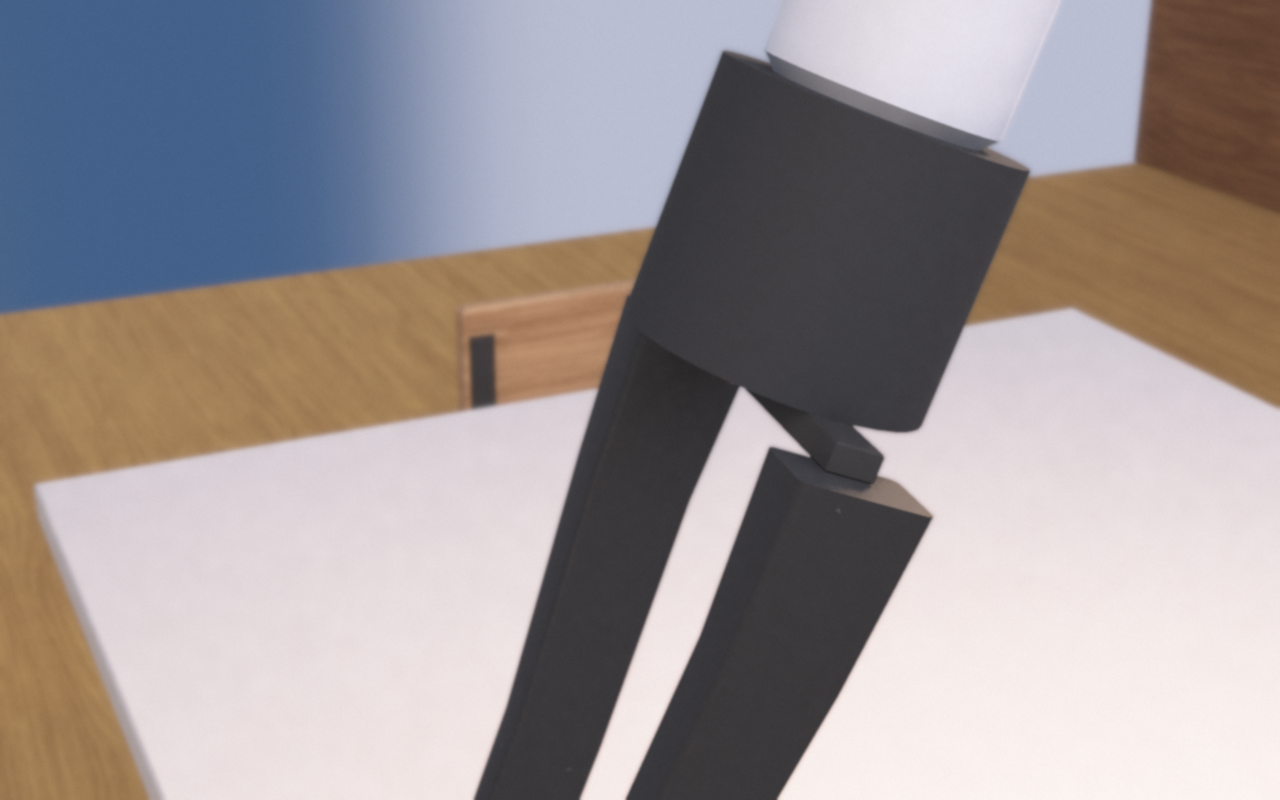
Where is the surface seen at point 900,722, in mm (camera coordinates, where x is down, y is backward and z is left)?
(190, -1100, -153)

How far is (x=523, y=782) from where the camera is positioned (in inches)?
16.40

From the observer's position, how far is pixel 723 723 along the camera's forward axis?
0.330 m

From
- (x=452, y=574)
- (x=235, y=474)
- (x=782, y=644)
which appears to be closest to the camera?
(x=782, y=644)

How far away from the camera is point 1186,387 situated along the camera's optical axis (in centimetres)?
159.4

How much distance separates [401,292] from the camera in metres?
4.567

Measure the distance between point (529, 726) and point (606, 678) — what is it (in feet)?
0.065

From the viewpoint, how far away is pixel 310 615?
121.6 cm

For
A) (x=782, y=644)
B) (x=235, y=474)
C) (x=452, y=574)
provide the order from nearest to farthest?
1. (x=782, y=644)
2. (x=452, y=574)
3. (x=235, y=474)

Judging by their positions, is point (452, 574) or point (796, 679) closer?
point (796, 679)

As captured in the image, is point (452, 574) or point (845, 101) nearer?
point (845, 101)

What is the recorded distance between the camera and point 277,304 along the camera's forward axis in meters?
4.481

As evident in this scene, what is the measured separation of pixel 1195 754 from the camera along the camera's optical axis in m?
1.070

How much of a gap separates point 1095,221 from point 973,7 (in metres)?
4.989

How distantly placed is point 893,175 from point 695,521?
103.1 centimetres

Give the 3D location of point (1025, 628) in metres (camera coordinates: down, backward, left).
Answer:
(0.147, -1.205, -0.248)

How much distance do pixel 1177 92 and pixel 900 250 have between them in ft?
17.991

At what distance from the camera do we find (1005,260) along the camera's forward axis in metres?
4.825

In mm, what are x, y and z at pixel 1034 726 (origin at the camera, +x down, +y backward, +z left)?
(191, -1097, -231)

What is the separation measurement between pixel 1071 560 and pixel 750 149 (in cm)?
101.4

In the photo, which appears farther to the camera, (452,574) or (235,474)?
(235,474)

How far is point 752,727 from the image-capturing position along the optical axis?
13.07 inches

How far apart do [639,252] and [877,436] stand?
134.23 inches
